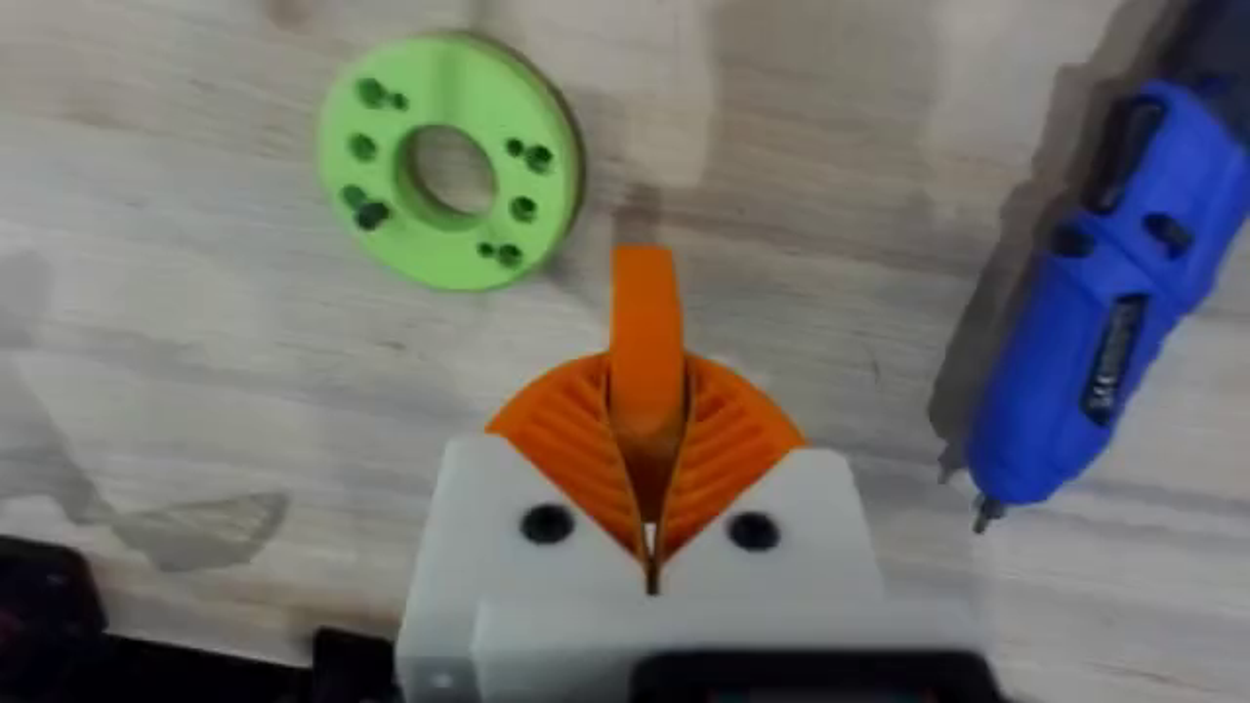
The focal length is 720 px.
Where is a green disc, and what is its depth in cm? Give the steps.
Location: (440, 79)
Endpoints: (346, 70), (553, 248)
Apparent size = √((553 − 346)² + (248 − 70)²) = 273 px
Actual size ≈ 8.8 cm
Depth = focal length × actual size ÷ apparent size = 720 × 8.8 ÷ 273 = 23.2 cm
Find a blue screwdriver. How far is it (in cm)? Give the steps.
Location: (1129, 262)
Endpoints: (1054, 238), (1196, 306)
Apparent size = √((1196 − 1054)² + (306 − 238)²) = 157 px
Actual size ≈ 4.9 cm
Depth = focal length × actual size ÷ apparent size = 720 × 4.9 ÷ 157 = 22.5 cm
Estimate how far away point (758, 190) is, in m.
0.260
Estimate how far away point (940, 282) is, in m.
0.273
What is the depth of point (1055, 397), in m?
0.245
